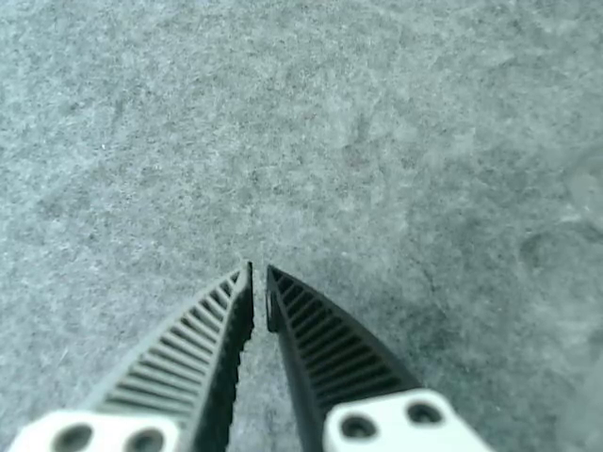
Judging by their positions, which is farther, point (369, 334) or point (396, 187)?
point (396, 187)

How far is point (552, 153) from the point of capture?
162 mm

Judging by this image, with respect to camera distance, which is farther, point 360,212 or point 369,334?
point 360,212

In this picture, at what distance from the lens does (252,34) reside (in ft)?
0.59

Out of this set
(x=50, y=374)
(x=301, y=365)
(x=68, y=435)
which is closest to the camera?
(x=68, y=435)

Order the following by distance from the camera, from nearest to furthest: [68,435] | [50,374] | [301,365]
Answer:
1. [68,435]
2. [301,365]
3. [50,374]

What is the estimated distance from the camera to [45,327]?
0.492 feet

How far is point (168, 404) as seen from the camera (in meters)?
0.08

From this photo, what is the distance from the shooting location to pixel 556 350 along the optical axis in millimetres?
143

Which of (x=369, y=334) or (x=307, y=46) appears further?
(x=307, y=46)

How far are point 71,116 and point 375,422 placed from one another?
0.538ft

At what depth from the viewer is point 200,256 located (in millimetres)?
154

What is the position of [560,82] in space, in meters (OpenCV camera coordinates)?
(0.103, -0.059, 0.170)

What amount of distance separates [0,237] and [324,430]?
14.7 centimetres

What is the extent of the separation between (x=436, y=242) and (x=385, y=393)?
0.264ft

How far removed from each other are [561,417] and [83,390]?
0.16 meters

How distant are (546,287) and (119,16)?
0.20m

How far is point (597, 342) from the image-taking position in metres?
0.14

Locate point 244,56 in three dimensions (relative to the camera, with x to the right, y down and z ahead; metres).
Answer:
(-0.023, -0.072, 0.176)

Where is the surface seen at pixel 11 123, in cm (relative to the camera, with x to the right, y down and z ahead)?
(-11.7, -4.3, 17.1)

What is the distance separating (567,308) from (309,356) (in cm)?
10.3

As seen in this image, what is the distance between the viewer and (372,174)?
0.16 meters

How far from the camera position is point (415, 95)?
0.555 feet
